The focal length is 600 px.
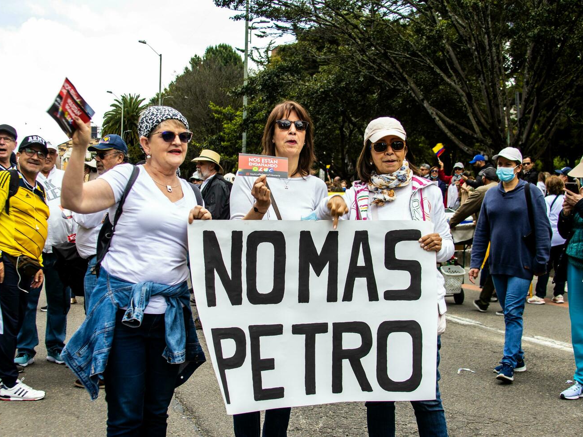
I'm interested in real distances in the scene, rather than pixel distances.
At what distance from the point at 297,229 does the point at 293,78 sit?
67.7 feet

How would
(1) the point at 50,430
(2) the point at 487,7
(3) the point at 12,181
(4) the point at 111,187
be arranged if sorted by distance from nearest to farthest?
(4) the point at 111,187 < (1) the point at 50,430 < (3) the point at 12,181 < (2) the point at 487,7

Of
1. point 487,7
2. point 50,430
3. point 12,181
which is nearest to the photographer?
point 50,430

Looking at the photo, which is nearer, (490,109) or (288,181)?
(288,181)

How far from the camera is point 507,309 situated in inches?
210

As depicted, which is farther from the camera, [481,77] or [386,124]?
[481,77]

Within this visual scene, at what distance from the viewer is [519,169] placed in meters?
5.80

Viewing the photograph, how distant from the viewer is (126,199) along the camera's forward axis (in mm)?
2850

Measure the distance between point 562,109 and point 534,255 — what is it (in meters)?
14.8

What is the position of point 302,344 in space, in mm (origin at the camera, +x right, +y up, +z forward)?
(54, -629, 3001)

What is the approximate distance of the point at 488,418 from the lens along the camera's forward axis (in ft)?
14.2

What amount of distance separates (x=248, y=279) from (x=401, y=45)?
17.6 metres

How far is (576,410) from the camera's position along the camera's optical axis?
4538 mm

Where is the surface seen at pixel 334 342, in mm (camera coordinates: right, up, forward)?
(216, -624, 3026)

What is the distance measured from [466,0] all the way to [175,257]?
51.5ft

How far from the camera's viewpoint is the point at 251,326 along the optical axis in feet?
9.70

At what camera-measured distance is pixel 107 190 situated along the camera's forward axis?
279cm

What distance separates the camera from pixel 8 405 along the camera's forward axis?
473 centimetres

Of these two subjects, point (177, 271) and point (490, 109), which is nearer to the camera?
point (177, 271)

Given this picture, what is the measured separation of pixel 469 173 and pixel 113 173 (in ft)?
45.2

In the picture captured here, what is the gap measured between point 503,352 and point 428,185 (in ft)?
9.34

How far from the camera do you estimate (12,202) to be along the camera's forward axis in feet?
16.0

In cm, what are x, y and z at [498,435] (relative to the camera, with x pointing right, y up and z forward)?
(138, -145, 399)
